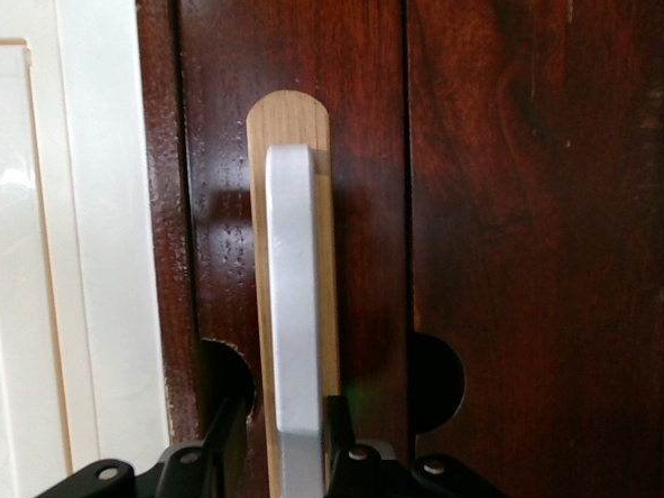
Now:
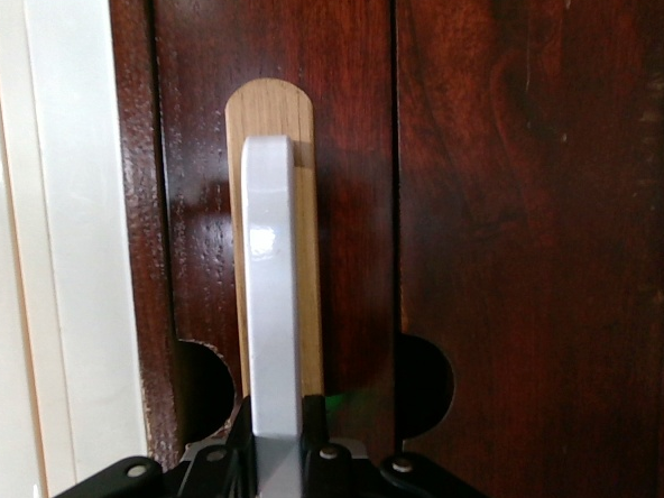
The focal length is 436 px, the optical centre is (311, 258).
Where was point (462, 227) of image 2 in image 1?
[472, 229]
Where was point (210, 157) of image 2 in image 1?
[231, 165]
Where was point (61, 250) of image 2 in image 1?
[89, 254]
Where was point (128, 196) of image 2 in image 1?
[153, 202]
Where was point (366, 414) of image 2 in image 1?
[380, 410]
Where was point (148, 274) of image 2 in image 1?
[172, 276]
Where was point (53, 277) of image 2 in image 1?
[81, 279]
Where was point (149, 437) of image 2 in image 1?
[172, 434]
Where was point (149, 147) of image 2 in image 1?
[174, 155]
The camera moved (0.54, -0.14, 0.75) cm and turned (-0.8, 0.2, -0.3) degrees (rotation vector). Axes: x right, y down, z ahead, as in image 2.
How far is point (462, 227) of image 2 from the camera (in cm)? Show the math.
Match in image 1: (472, 229)
Lens distortion: small
Without the rotation = (472, 229) rotated by (0.8, -0.2, 0.3) degrees = (471, 224)
Shift in x = 471 − 462 = 9 px, too small to triangulate
Estimated depth ≈ 15.4 cm
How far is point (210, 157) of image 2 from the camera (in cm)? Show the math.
Match in image 1: (231, 165)
Lens distortion: small
Without the rotation = (231, 165) rotated by (0.8, -0.2, 0.3) degrees = (230, 158)
Shift in x = 230 − 210 = 20 px
Pixels from centre = 230 − 311 = -81 px
Depth = (focal length × move right − pixels from centre × move ahead) ÷ shift = (436 × 0.54 − (-81) × 0.75) ÷ 20 = (235.44 − (-60.75)) ÷ 20 = 296.19 ÷ 20 = 14.8 cm
